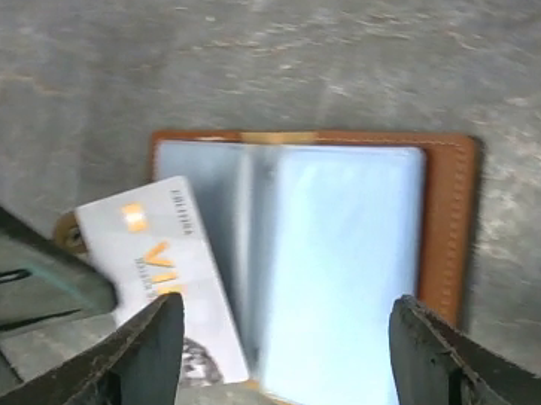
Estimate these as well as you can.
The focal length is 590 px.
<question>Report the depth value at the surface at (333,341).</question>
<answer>around 19.9cm</answer>
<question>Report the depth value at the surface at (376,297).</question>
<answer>around 18.6cm</answer>
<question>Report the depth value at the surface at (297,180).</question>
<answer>around 21.2cm</answer>
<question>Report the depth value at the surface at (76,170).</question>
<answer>around 33.2cm</answer>
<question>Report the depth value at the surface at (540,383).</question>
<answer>around 8.5cm</answer>
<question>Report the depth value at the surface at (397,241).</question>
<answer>around 18.2cm</answer>
